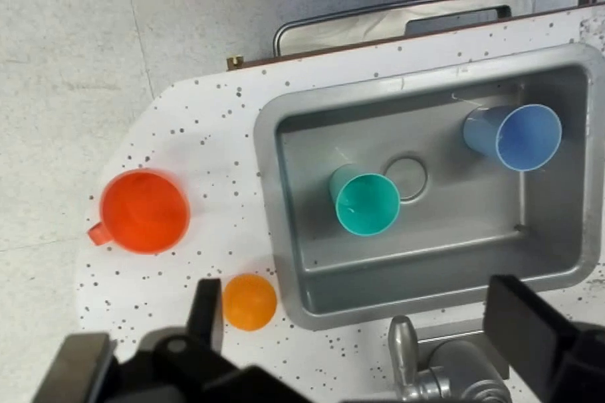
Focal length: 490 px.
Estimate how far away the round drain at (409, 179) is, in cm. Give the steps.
True size: about 3.6 cm
Endpoints: (397, 159), (419, 194)
Size in pixels = sqrt((419 - 397)^2 + (194 - 159)^2) = 41 px
Distance = focal length * true size / size in pixels = 490 * 3.6 / 41 = 43.0 cm
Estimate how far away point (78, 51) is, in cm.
81.9
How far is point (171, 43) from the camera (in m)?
0.820
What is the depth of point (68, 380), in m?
0.092
